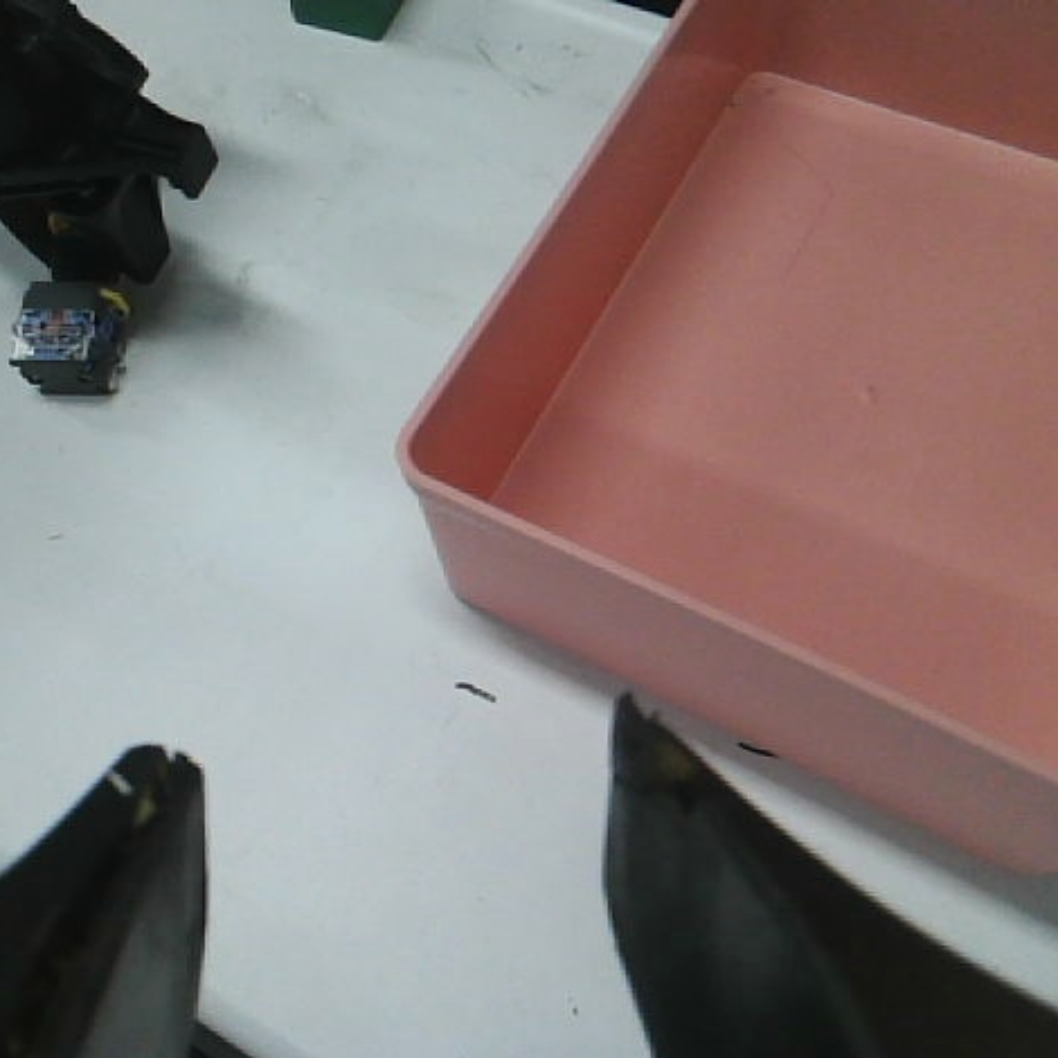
Seen from the camera, the bin seen at x=563, y=566 lies at a depth of 32.1 cm.
To grasp the button seen at x=70, y=332, the gripper must open about 4.4 cm.
In this image, the depth of the button seen at x=70, y=332 is roughly 45.4 cm.
